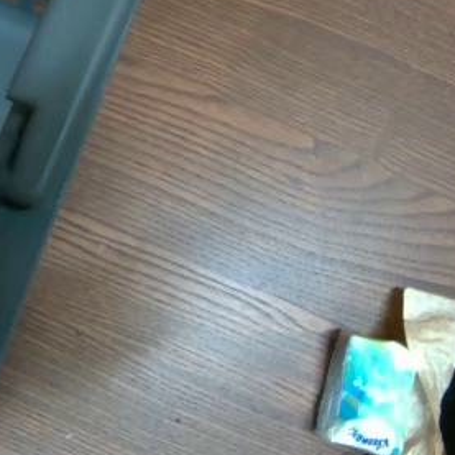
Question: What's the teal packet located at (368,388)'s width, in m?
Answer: 0.057 meters

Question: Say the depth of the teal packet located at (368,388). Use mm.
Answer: 352 millimeters

